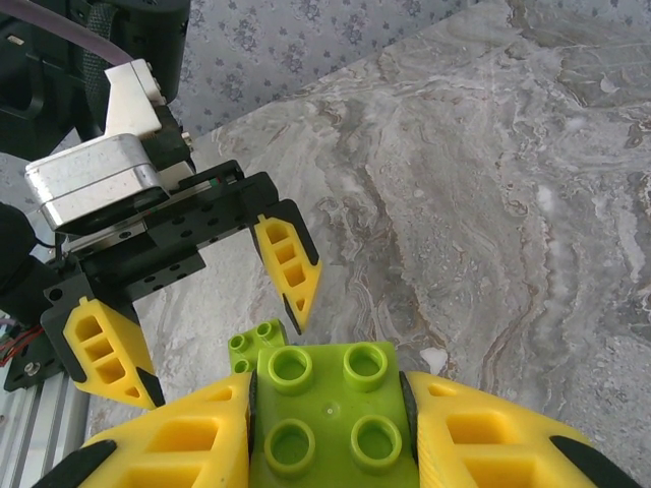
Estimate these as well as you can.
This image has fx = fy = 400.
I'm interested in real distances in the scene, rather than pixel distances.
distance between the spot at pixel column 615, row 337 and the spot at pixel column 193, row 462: 28.8 cm
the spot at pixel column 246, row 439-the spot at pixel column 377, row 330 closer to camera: the spot at pixel column 246, row 439
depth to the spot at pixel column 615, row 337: 25.6 cm
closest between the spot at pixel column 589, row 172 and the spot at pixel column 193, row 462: the spot at pixel column 193, row 462
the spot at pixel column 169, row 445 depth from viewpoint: 7.0 cm
